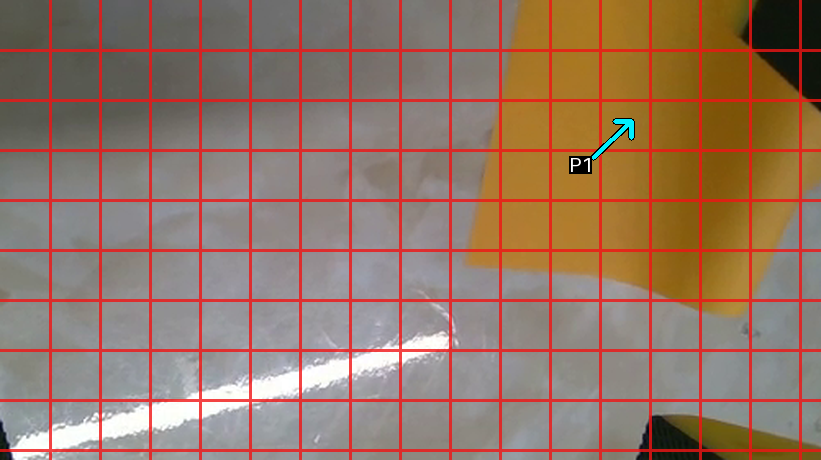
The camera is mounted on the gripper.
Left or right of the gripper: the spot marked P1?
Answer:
Right.
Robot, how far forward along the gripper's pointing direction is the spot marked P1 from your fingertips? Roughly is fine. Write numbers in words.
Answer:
One hundred sixteen millimetres.
